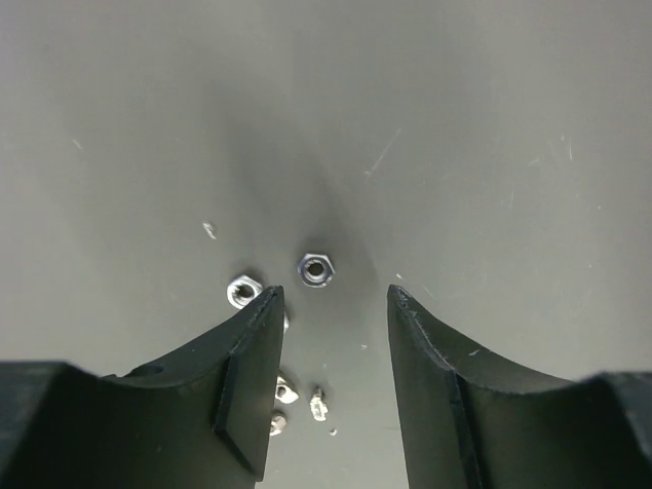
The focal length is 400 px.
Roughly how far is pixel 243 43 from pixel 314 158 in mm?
47

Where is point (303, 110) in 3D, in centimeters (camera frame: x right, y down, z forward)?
(-0.8, -4.9, 14.7)

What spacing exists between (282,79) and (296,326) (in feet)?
0.318

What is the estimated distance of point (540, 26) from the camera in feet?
0.454

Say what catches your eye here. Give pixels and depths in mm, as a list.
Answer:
- tiny silver hexagonal nut (316,269): 162 mm

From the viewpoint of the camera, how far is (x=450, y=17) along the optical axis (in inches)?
5.45

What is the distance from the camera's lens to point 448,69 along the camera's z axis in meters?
0.143

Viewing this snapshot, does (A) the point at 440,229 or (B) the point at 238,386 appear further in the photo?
(A) the point at 440,229

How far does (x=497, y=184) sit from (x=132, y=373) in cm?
13.7

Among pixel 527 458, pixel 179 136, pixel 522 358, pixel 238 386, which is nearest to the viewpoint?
pixel 527 458

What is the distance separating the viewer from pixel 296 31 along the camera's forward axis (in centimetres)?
14.1

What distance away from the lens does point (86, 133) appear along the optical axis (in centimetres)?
15.1

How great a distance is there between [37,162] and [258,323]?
117 mm

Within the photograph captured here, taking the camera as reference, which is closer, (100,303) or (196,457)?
(196,457)

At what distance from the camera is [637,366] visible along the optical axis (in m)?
0.171

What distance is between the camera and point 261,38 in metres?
0.141

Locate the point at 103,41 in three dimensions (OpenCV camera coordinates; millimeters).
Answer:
(-79, -72, 143)

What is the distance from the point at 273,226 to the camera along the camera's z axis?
0.158m
